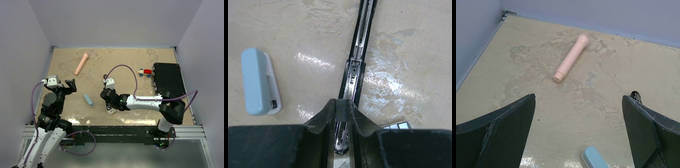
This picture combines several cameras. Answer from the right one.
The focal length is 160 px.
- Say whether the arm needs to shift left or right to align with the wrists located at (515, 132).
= left
